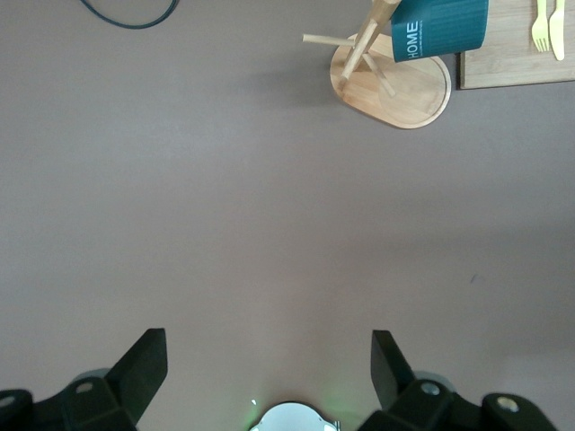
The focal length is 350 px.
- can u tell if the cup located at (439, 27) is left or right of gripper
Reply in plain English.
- For alignment with the cup located at (439, 27), the direction of travel is right.
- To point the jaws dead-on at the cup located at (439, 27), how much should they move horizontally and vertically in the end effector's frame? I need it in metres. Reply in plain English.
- In the end effector's frame, pointing the fingers straight at the cup located at (439, 27) calls for a shift of 0.169 m to the right and 0.248 m up.
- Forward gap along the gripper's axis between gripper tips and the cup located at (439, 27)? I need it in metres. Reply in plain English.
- Counting only the direction the gripper points, the cup located at (439, 27) is ahead of the jaw tips by 0.226 m.
